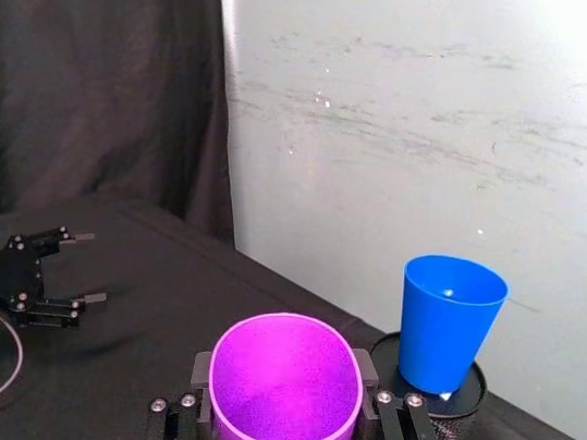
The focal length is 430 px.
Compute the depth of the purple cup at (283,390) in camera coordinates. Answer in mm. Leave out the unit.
170
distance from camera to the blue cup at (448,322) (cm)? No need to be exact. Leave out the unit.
26
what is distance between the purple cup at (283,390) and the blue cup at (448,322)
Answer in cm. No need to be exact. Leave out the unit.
14
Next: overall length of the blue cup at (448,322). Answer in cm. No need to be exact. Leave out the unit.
10
